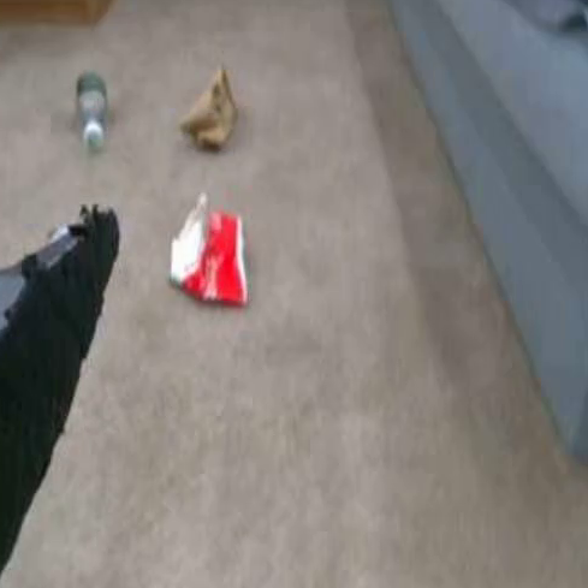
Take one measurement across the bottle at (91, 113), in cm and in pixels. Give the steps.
Real span ≈ 14.5 cm
Opposite edges: (91, 72), (91, 149)
Apparent span = 149 - 72 = 77 px
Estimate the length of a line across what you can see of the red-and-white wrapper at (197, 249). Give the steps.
Real span ≈ 10.1 cm
Opposite edges: (171, 249), (243, 249)
Apparent span = 243 - 171 = 72 px
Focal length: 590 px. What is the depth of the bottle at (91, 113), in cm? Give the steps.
Distance = focal length * real span / apparent span = 590 * 14.5 / 77 = 111.1 cm
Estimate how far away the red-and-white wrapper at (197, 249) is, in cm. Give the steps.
Distance = focal length * real span / apparent span = 590 * 10.1 / 72 = 82.8 cm
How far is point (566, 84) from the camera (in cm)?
55.6
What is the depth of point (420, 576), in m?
0.52
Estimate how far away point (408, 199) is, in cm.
96.9
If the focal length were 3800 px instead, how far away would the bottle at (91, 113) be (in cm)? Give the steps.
Distance = focal length * real span / apparent span = 3800 * 14.5 / 77 = 715.6 cm
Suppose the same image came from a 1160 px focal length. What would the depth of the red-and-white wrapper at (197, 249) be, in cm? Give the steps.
Distance = focal length * real span / apparent span = 1160 * 10.1 / 72 = 162.7 cm
